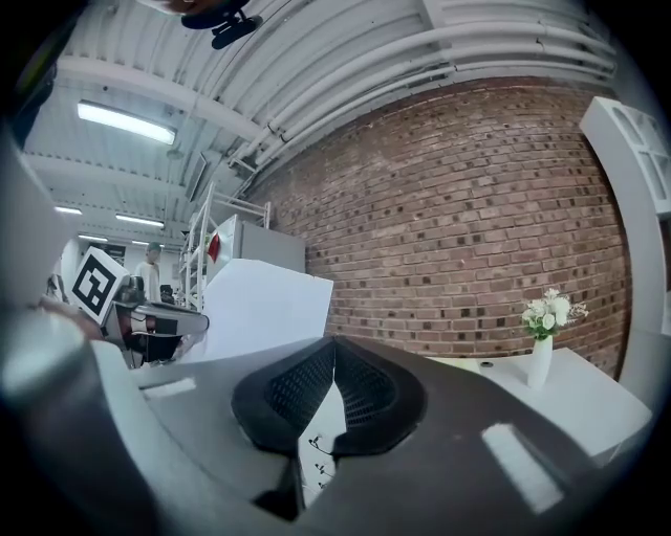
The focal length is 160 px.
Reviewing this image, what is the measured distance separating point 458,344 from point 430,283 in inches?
13.84

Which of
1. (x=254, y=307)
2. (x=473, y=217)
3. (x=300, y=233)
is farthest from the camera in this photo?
(x=300, y=233)

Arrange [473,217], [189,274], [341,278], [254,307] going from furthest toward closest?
1. [189,274]
2. [341,278]
3. [473,217]
4. [254,307]

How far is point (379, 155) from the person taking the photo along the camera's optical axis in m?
0.97

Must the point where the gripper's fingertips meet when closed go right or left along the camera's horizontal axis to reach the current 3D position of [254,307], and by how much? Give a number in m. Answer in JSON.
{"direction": "left", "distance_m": 0.121}

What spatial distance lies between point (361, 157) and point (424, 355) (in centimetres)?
135.8

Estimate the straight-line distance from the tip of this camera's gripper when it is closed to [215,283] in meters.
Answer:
0.22

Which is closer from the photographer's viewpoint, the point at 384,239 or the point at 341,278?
the point at 384,239

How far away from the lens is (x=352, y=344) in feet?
0.32

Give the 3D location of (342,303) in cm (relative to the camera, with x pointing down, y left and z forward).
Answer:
(26.9, -4.3, 102.4)

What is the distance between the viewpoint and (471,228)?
640 mm

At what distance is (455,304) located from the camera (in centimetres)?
65.7

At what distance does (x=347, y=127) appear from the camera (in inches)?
45.80

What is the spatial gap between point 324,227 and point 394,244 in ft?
1.80

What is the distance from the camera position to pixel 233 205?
1290mm

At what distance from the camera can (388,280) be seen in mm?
868

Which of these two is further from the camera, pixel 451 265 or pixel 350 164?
pixel 350 164

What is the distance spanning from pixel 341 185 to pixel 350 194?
129mm

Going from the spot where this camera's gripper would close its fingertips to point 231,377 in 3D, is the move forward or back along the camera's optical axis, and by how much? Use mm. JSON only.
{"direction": "back", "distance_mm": 57}

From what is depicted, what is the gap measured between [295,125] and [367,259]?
4.434ft

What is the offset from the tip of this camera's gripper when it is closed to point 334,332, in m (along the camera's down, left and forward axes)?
(0.428, -0.001, 0.924)

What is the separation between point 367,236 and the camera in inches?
38.23

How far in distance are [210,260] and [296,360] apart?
115.1cm

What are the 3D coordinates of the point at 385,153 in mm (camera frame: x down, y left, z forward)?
(-757, -342, 942)

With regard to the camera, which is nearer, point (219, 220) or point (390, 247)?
point (390, 247)

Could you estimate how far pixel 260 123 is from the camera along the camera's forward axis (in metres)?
1.32

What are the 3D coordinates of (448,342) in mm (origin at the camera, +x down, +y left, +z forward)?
(406, -565, 647)
